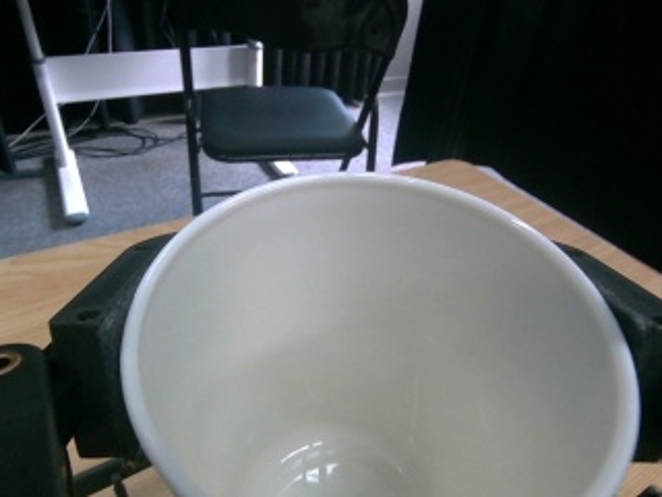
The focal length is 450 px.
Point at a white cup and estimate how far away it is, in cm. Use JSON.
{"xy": [377, 342], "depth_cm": 11.2}
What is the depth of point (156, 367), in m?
0.074
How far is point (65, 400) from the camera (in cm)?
6.8
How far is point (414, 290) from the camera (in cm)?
10.0
